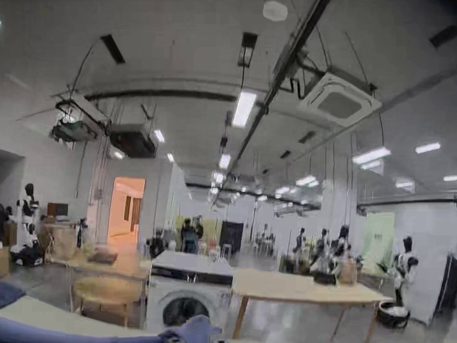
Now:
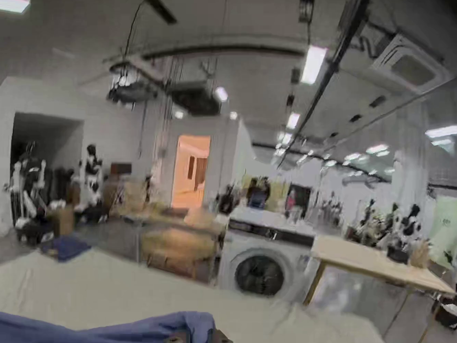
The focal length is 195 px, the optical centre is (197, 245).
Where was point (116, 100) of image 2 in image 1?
[57, 139]
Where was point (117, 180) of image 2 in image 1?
[53, 221]
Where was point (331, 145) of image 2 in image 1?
[262, 181]
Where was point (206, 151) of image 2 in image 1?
[141, 192]
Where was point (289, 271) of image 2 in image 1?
[212, 309]
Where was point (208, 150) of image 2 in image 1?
[142, 192]
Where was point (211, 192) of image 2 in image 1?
[144, 234]
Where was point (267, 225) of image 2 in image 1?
[186, 269]
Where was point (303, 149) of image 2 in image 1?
[236, 187]
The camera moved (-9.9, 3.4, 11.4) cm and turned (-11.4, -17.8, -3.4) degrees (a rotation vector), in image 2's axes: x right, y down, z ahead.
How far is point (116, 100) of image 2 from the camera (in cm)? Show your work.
Same point in image 1: (57, 139)
Lens distortion: too large to triangulate
Estimated depth ≈ 457.8 cm
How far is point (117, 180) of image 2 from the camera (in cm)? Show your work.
Same point in image 1: (53, 221)
Lens distortion: too large to triangulate
Estimated depth ≈ 471.9 cm
